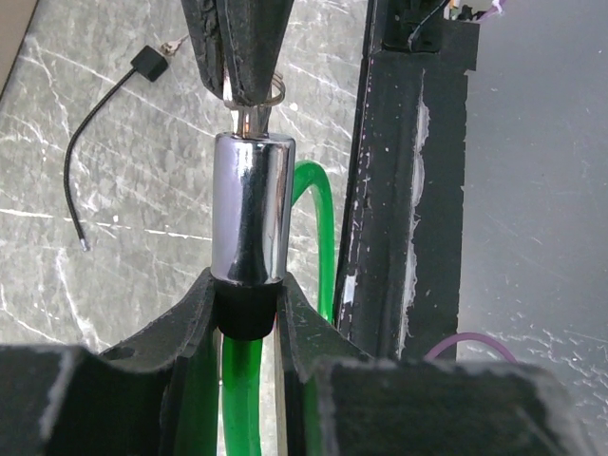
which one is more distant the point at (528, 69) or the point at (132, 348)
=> The point at (528, 69)
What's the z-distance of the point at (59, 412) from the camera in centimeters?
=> 3.0 centimetres
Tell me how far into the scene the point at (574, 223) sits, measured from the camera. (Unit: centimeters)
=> 45.9 centimetres
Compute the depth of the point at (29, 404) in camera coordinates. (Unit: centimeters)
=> 3.0 centimetres
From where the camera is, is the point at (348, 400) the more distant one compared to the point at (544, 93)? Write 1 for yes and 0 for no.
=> 0
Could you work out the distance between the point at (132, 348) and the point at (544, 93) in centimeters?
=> 55.1 centimetres
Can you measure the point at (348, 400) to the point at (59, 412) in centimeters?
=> 2.2 centimetres
